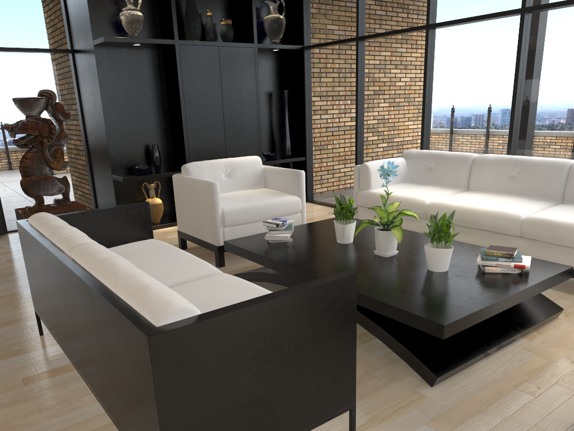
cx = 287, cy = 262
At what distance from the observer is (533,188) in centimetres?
408

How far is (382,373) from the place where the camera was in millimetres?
2572

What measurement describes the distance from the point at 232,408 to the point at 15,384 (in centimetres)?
159

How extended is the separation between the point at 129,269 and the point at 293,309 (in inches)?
24.3

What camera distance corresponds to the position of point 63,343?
2507 millimetres

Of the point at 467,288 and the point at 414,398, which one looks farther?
the point at 467,288

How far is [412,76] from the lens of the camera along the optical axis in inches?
207

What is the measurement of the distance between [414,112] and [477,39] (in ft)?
3.12

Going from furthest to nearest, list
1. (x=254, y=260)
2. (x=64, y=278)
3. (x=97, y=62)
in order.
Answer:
1. (x=97, y=62)
2. (x=254, y=260)
3. (x=64, y=278)

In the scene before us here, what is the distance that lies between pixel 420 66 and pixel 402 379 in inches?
150

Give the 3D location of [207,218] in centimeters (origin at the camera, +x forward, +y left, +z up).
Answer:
(431, 69, 39)

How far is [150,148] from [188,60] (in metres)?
1.10

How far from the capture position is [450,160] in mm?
4682

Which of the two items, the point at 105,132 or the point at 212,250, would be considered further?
the point at 105,132

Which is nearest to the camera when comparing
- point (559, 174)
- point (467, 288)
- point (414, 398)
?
point (414, 398)

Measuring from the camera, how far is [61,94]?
5.96m

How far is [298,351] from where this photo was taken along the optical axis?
5.69 ft

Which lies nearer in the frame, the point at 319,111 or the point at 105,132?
the point at 105,132

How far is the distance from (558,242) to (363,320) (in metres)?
1.69

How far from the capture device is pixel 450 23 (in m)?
4.72

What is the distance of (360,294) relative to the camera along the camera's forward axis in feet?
8.86

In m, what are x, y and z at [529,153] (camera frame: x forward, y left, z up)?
(4.43, -2.18, 0.98)

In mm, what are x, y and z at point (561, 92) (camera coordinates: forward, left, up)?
(4113, -2285, 1417)
